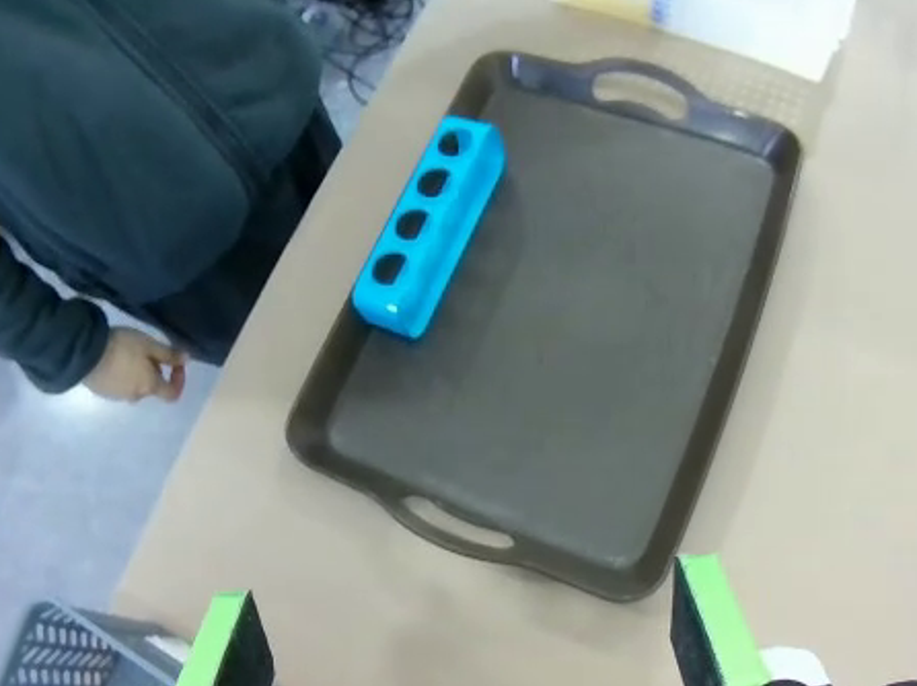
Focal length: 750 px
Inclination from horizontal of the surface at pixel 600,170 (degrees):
1°
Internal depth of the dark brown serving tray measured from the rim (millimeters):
24 mm
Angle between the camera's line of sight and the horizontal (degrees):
67°
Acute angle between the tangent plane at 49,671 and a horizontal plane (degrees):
87°
